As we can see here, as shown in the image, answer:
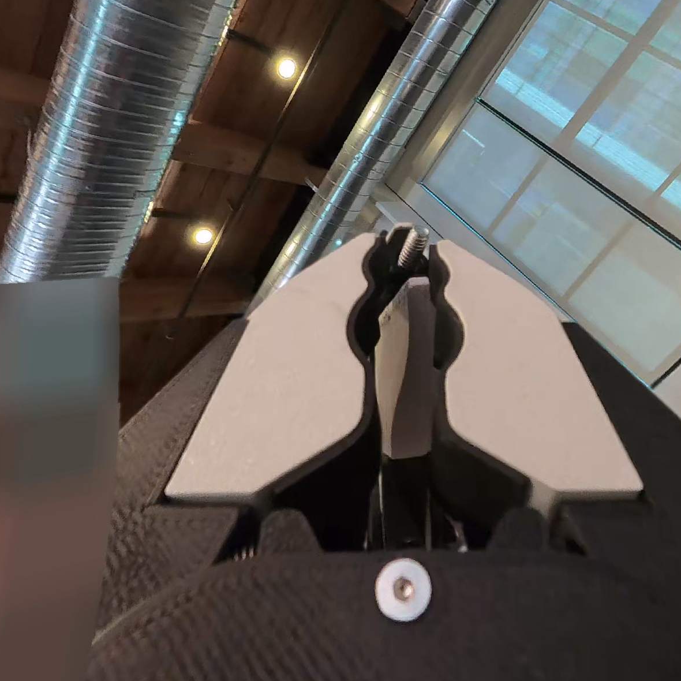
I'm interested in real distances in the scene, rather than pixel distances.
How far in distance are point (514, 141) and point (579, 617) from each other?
3.253 metres

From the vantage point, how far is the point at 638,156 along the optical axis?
91.40 inches

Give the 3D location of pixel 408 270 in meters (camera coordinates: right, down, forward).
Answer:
(0.021, -0.022, 0.138)

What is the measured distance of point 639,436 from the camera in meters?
0.069

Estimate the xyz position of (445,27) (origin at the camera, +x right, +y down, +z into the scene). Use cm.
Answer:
(54.9, -166.7, 218.3)

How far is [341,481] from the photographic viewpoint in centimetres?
7.6

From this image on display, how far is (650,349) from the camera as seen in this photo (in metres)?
2.445

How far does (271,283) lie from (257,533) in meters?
3.272

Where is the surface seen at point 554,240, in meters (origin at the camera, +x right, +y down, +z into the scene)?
(1.355, -0.638, 2.720)

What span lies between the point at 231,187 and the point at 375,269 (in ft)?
11.123

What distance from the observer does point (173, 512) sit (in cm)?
7.0

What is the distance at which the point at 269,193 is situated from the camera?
3422mm

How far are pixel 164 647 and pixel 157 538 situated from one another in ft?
0.050

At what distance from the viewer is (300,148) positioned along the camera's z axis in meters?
3.240

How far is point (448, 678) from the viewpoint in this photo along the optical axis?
0.160 ft

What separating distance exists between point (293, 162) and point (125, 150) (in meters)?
1.377

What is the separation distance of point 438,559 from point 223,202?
3.530 m

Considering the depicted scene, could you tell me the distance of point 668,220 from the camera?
7.470ft
